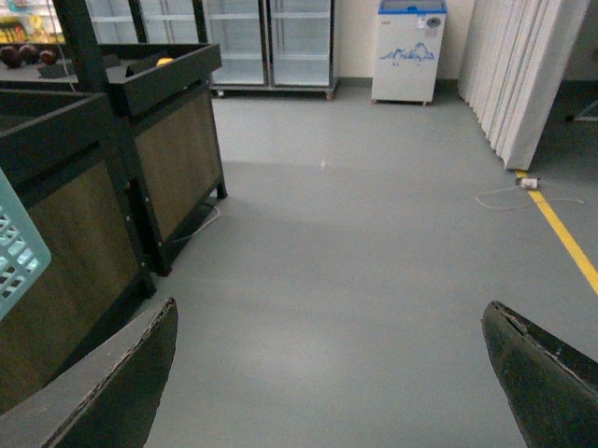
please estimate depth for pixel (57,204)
88.4 centimeters
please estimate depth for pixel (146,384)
8.2 centimeters
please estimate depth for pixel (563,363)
7.4 centimeters
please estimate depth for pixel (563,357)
7.5 centimeters
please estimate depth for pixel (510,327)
8.8 centimeters
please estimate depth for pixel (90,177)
97.9 centimeters
